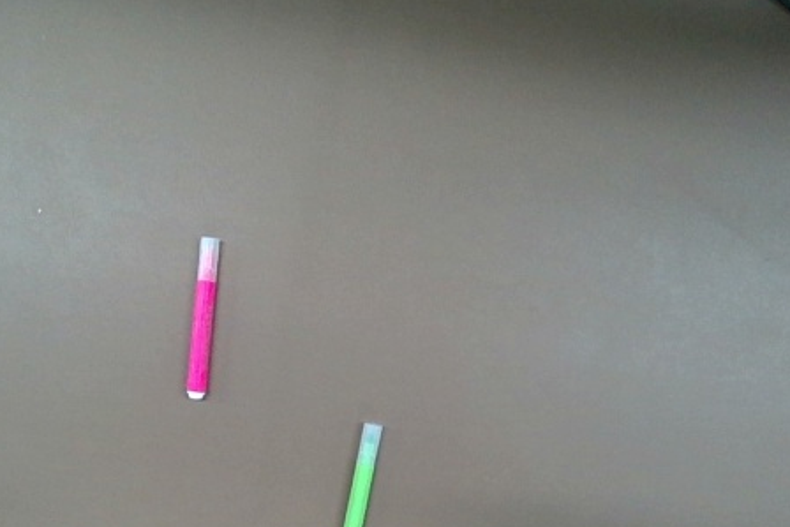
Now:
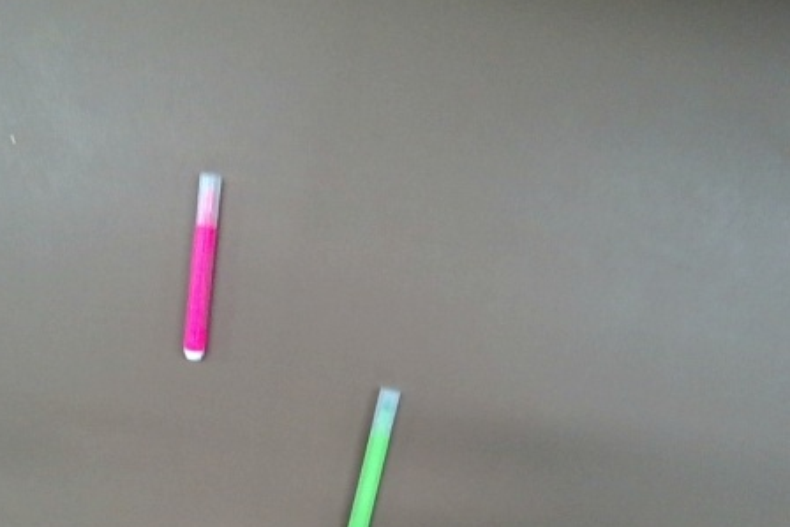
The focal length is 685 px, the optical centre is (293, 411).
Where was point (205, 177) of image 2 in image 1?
[206, 239]
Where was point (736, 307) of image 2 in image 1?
[680, 344]
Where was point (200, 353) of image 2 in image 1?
[201, 393]
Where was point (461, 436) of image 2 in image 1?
[439, 465]
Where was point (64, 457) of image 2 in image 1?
[79, 491]
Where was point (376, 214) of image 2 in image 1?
[356, 268]
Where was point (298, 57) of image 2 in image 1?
[285, 138]
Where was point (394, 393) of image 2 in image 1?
[376, 427]
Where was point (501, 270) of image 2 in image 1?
[468, 315]
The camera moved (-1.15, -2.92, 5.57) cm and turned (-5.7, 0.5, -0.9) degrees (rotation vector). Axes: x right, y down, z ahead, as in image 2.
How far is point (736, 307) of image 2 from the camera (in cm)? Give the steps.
In image 1: (680, 344)
Lens distortion: small
With the camera's turn undone = (680, 344) rotated by (5.7, -0.5, 0.9) degrees = (679, 281)
Shift in x = 679 - 736 = -57 px
Pixels from centre = 679 - 293 = 386 px
Depth = (focal length · move right - pixels from centre · move ahead) / shift = (685 · (-1.15) - 386 · 5.57) / (-57) = (-787.75 - 2150.02) / (-57) = -2937.77 / (-57) = 51.5 cm
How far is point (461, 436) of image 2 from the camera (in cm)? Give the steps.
In image 1: (439, 465)
Lens distortion: small
With the camera's turn undone = (439, 465) rotated by (5.7, -0.5, 0.9) degrees = (432, 399)
Shift in y = 399 - 436 = -37 px
Pixels from centre = 399 - 411 = -12 px
Depth = (focal length · move down - pixels from centre · move ahead) / shift = (685 · (-2.92) - (-12) · 5.57) / (-37) = (-2000.2 - (-66.84)) / (-37) = -1933.36 / (-37) = 52.3 cm
